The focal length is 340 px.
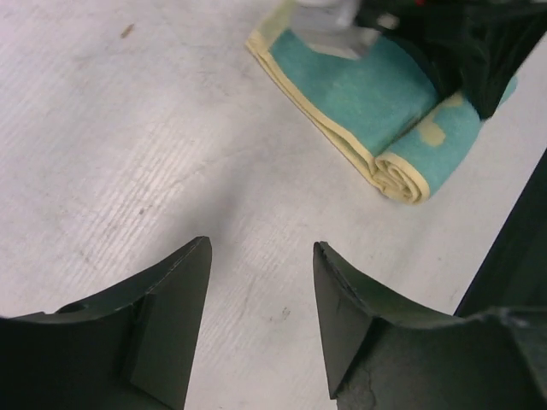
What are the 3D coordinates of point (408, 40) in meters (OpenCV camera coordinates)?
(0.085, -0.105, 0.207)

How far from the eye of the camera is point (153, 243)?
23.6 centimetres

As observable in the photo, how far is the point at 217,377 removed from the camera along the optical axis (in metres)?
0.249

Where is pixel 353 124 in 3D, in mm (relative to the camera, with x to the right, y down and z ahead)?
(63, -65, 257)

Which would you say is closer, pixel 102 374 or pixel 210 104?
pixel 102 374

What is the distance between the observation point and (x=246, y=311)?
0.253m

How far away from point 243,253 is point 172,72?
0.457ft

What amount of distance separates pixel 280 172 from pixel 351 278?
0.544ft

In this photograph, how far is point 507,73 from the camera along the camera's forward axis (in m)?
0.220

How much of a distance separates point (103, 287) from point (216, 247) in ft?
0.266

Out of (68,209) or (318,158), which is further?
(318,158)

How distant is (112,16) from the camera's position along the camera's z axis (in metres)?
0.226

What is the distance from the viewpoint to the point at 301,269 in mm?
262

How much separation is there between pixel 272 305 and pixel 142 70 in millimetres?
194

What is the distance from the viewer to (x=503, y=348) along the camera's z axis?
0.032 meters

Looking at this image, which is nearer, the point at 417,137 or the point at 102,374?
the point at 102,374

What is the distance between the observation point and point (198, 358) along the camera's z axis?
0.246 metres
